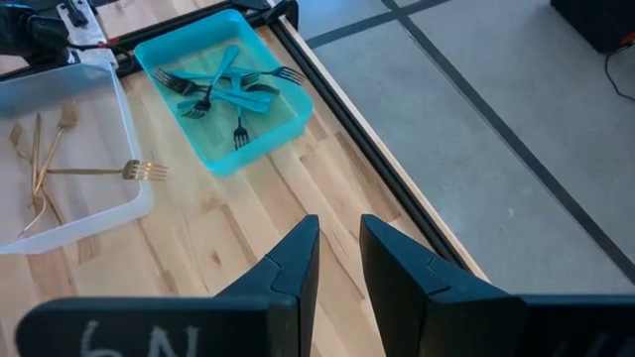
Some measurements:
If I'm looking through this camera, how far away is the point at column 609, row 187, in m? Around 1.535 meters.
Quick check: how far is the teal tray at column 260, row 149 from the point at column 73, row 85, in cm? It comes to 33.4 centimeters.
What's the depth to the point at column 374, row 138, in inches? 21.1 inches.
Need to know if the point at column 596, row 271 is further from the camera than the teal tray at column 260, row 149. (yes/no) yes
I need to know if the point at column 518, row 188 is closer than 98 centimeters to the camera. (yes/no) no
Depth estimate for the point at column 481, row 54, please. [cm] Roughly 185.0 centimeters from the viewpoint.
